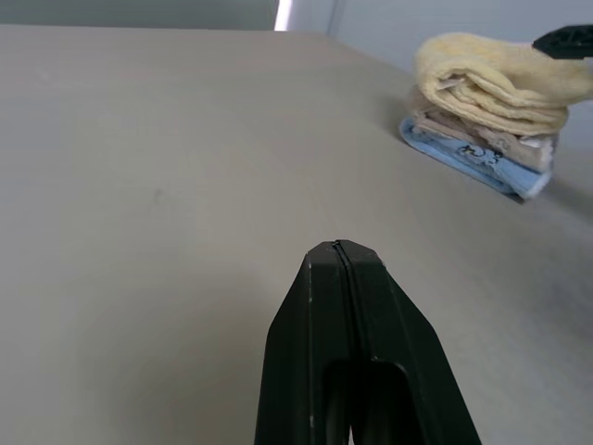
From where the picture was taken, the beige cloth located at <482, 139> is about 14 in away.
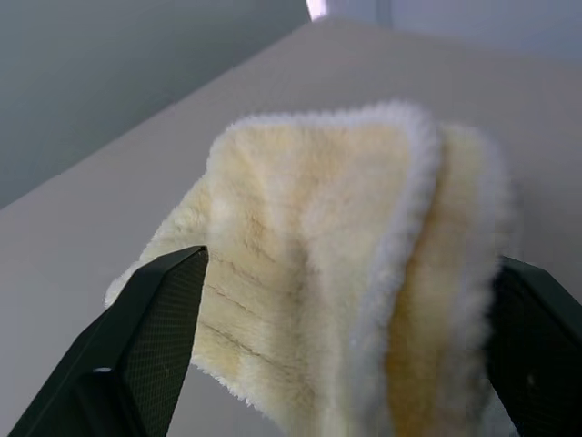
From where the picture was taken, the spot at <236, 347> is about 5 in away.
